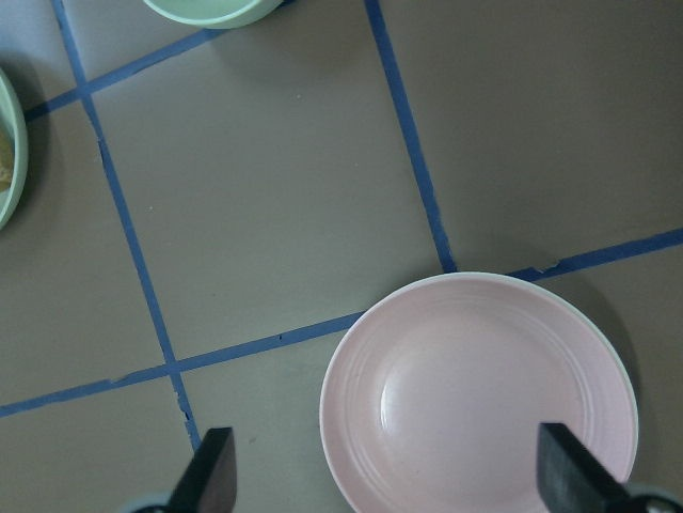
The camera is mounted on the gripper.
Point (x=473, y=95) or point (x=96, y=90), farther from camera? Point (x=96, y=90).
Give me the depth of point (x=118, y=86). About 40.1 cm.
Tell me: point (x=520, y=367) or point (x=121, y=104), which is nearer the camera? Point (x=520, y=367).
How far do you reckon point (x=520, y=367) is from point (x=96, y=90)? About 39.4 cm.
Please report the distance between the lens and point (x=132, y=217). About 41.1 cm.
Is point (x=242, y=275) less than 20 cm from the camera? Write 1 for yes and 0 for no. 0
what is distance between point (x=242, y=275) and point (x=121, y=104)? About 17.2 cm.
